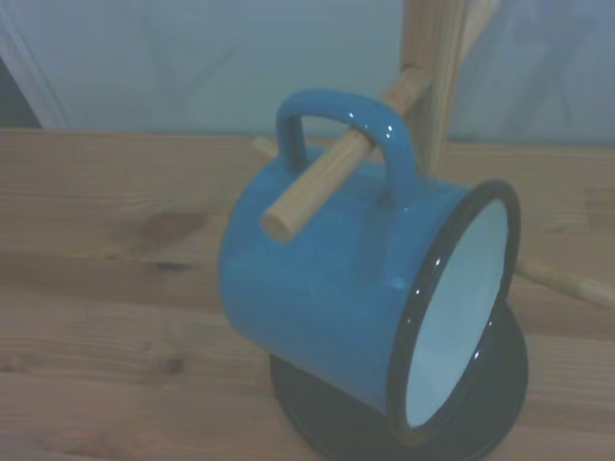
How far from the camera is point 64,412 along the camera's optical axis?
37.7cm

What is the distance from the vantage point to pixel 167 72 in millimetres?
852

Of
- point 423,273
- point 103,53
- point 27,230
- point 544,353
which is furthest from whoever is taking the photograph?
point 103,53

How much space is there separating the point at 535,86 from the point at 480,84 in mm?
66

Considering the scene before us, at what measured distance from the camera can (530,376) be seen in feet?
1.183

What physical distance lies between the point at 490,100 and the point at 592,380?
1.648 ft

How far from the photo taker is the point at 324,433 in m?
0.342

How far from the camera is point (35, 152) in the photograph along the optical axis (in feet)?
1.718

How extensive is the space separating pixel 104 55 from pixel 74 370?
0.588 metres

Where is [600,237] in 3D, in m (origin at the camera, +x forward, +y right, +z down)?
(0.416, 0.205, 0.003)

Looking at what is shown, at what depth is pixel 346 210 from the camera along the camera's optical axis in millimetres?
178

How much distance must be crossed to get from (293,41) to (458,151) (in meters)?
0.371

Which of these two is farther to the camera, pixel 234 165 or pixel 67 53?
pixel 67 53

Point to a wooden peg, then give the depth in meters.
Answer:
[332,168], 0.142 meters

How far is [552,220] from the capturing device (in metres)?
0.428

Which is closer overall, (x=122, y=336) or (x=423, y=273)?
(x=423, y=273)

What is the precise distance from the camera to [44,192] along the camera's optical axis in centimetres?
49.4

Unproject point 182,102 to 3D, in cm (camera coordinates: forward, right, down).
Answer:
(89.4, -18.6, -19.9)
